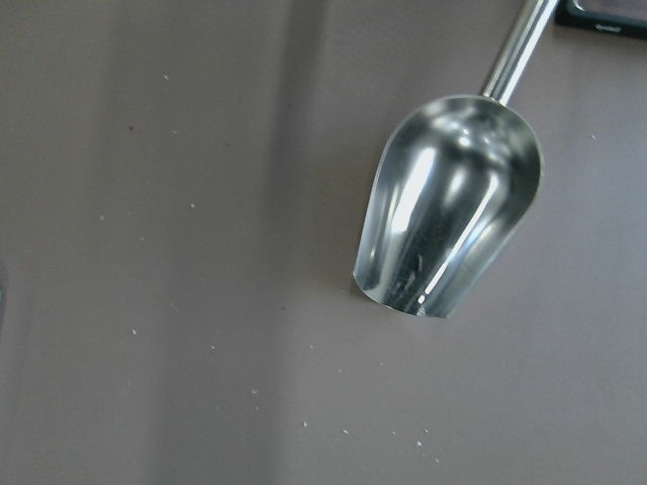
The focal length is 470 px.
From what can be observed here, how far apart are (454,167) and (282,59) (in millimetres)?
139

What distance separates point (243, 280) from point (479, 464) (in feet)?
0.687

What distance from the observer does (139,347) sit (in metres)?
0.330

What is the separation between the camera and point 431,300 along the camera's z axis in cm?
31.0

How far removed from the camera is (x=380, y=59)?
32.2 centimetres

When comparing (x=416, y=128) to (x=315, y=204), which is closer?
(x=416, y=128)

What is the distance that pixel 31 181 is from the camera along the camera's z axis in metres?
0.330

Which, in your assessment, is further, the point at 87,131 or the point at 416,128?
the point at 87,131

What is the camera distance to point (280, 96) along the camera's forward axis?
32.4 centimetres

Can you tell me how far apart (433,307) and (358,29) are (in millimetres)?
196

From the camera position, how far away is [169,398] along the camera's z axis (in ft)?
1.084

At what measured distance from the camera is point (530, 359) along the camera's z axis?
0.324m

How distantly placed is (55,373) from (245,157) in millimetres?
205

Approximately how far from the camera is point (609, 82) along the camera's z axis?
318 millimetres

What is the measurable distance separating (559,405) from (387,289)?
0.147 metres

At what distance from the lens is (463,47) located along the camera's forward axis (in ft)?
1.051

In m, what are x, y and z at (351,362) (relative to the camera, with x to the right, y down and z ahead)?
(0.019, 0.085, 0.327)

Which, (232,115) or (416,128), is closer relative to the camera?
(416,128)

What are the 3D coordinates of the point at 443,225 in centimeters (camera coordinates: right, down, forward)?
(7.7, -1.0, 30.4)

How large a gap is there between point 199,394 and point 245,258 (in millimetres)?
102

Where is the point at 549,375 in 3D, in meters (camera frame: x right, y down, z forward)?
(0.156, 0.093, 0.324)
